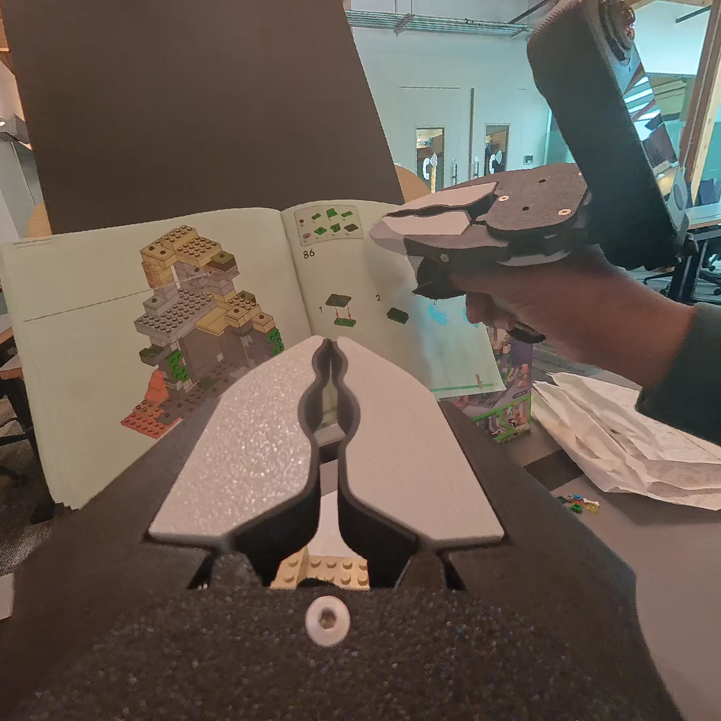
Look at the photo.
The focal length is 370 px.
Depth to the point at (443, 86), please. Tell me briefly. It's about 4740 mm away.
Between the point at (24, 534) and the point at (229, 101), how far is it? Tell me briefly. Around 1839 mm.
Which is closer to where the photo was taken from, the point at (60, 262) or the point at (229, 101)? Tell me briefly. The point at (60, 262) is nearer the lens.
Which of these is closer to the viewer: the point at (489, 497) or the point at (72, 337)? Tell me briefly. Going with the point at (489, 497).
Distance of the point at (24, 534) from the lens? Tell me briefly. 1343 mm from the camera.
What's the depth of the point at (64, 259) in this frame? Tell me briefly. 238 mm.
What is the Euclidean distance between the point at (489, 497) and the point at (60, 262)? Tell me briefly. I get 297 mm.
